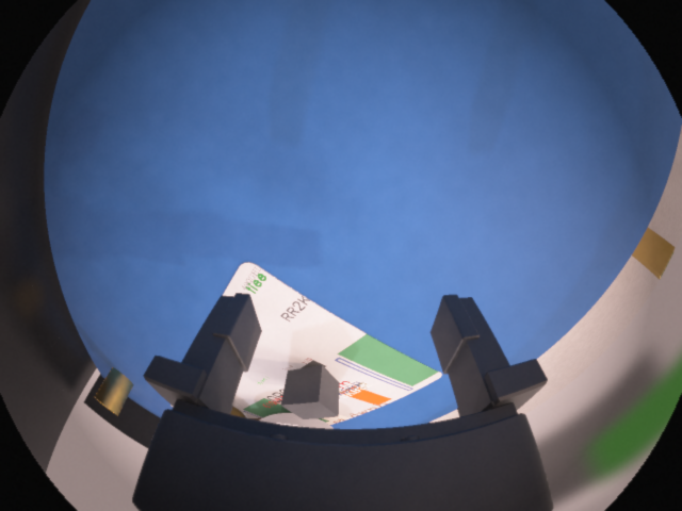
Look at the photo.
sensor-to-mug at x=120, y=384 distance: 30 centimetres
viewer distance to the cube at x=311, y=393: 17 centimetres
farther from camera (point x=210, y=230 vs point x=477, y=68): Point x=210, y=230
